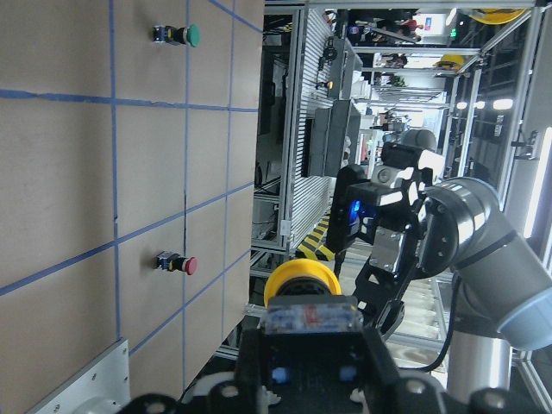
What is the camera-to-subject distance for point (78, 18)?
56.2 cm

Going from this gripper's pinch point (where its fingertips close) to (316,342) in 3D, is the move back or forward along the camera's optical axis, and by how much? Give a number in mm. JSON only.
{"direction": "back", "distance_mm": 27}

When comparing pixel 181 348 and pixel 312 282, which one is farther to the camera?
pixel 181 348

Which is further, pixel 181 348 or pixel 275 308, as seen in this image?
pixel 181 348

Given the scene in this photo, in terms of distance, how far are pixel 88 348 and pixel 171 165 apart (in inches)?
15.07

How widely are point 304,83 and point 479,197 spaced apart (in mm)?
1535

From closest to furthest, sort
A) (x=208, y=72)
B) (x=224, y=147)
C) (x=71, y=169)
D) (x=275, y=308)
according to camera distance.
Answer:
(x=275, y=308) → (x=71, y=169) → (x=208, y=72) → (x=224, y=147)

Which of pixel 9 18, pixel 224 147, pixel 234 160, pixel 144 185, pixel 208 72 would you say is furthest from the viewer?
pixel 234 160

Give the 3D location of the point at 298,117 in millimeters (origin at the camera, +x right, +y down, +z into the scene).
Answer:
(94, -421, 1850)

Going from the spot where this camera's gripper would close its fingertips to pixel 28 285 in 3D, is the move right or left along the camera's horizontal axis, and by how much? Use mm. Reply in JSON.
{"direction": "left", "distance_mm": 349}

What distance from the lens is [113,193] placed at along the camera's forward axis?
682 mm

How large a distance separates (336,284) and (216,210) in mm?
927

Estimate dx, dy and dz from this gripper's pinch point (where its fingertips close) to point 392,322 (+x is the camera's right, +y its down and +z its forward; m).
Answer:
(0.075, 0.030, 0.149)

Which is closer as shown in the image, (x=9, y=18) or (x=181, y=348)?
(x=9, y=18)

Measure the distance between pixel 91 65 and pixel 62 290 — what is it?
338 millimetres

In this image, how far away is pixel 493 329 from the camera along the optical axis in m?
0.490

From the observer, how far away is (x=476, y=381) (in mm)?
493

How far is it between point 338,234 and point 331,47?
6.493ft

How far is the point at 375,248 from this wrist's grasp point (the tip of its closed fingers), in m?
0.156

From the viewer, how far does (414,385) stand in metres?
0.110

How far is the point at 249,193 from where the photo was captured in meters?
1.348

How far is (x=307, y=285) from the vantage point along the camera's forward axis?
0.602 ft

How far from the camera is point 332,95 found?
7.455 feet

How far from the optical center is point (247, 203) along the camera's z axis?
1.333 m

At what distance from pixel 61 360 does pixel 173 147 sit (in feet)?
1.462

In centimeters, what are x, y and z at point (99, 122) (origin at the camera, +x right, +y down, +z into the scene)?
(-28.1, -13.6, 62.9)

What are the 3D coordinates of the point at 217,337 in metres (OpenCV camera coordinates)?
(-0.187, 0.397, 1.231)
